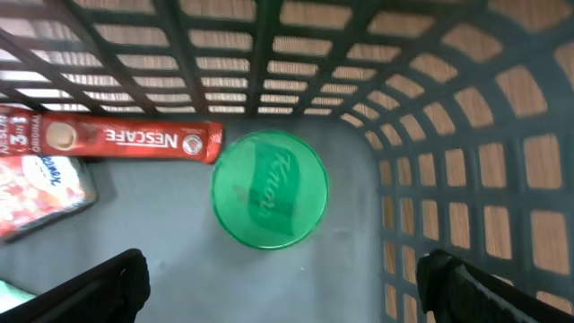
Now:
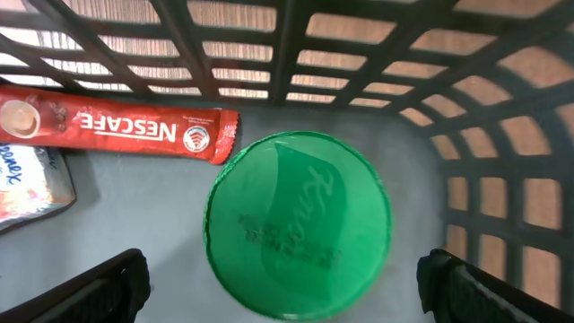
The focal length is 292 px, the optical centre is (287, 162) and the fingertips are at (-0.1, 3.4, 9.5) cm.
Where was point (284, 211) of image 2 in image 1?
[261, 181]
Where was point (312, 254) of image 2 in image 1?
[280, 207]
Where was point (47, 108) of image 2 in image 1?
[81, 127]
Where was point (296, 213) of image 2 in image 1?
[268, 182]
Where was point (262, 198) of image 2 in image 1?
[246, 174]
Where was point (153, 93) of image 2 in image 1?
[159, 113]
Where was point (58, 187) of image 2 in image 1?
[88, 187]
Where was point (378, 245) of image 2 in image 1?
[322, 200]
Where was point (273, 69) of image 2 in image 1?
[247, 92]
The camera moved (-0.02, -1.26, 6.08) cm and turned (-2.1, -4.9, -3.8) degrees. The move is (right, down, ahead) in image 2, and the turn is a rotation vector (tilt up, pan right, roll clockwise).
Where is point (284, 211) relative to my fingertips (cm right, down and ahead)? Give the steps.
In image 1: (261, 181)
Lens distortion: small
Without the rotation = (261, 181) rotated by (2.1, 4.9, 3.8) degrees = (285, 169)
Shift in y = 169 − 211 = -42 px
Pixels from centre = 169 − 162 = 7 px
Depth = (focal length × move down − pixels from centre × move ahead) ÷ shift = (292 × (-1.26) − 7 × 6.08) ÷ (-42) = (-367.92 − 42.56) ÷ (-42) = -410.48 ÷ (-42) = 9.8 cm
Right of the camera = (x − centre x) × depth ÷ focal length = (284 − 287) × 9.8 ÷ 292 = -0.1 cm
Down from the camera = (y − centre y) × depth ÷ focal length = (211 − 162) × 9.8 ÷ 292 = 1.6 cm
Offset = (right, down, depth) − fingertips = (-0.1, 1.6, 9.8) − (-0.1, 3.4, 9.5) = (0.0, -1.8, 0.3) cm
Would closing now pinch that exact spot? maybe
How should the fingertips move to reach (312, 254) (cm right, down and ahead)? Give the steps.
In image 1: (280, 207)
Lens distortion: small
Without the rotation = (280, 207) rotated by (2.1, 4.9, 3.8) degrees = (302, 196)
Shift in y = 196 − 254 = -58 px
Pixels from centre = 196 − 162 = 34 px
Depth = (focal length × move down − pixels from centre × move ahead) ÷ shift = (292 × (-1.26) − 34 × 6.08) ÷ (-58) = (-367.92 − 206.72) ÷ (-58) = -574.64 ÷ (-58) = 9.9 cm
Right of the camera = (x − centre x) × depth ÷ focal length = (312 − 287) × 9.9 ÷ 292 = 0.8 cm
Down from the camera = (y − centre y) × depth ÷ focal length = (254 − 162) × 9.9 ÷ 292 = 3.1 cm
Offset = (right, down, depth) − fingertips = (0.8, 3.1, 9.9) − (-0.1, 3.4, 9.5) = (0.9, -0.3, 0.4) cm
Would closing now pinch that exact spot? yes
